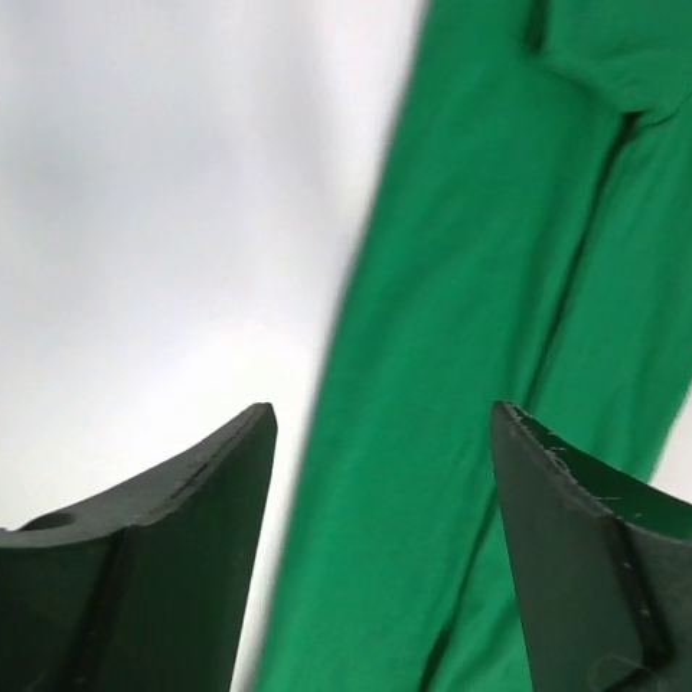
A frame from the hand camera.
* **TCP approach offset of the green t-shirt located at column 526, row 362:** 9.6 cm.
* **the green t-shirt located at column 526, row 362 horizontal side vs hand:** Right.
